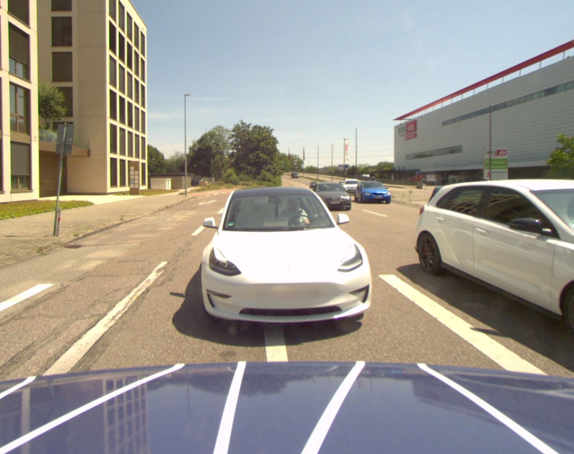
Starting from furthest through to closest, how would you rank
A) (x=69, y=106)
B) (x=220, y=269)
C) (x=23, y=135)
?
(x=69, y=106) > (x=23, y=135) > (x=220, y=269)

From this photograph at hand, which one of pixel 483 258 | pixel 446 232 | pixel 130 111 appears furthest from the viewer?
pixel 130 111

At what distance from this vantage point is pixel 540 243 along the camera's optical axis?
3.84 metres

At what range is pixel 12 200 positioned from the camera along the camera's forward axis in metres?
18.8

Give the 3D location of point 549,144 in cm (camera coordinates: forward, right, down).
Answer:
(8586, 5794, -1925)

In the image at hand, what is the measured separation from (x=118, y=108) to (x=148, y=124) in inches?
442

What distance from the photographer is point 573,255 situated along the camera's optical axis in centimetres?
348

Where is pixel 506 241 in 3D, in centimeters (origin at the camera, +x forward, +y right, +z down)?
(407, 225, 12)

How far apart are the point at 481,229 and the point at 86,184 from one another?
36.1 metres

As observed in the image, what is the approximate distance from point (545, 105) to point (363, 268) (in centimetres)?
10374

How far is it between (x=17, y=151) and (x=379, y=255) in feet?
72.8

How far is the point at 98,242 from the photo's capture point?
10322 mm

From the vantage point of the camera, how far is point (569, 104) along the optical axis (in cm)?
7985

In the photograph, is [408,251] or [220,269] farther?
[408,251]

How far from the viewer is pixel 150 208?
2101 centimetres

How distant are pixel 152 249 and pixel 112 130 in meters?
30.7

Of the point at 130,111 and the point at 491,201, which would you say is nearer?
the point at 491,201

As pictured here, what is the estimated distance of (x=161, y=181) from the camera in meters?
51.9

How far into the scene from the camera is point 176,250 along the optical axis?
865cm

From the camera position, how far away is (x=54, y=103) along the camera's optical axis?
28.0 m

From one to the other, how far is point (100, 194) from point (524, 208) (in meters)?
36.0

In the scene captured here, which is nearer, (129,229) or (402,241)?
(402,241)

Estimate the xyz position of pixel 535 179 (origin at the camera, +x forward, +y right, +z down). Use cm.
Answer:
(8449, 5351, -1095)
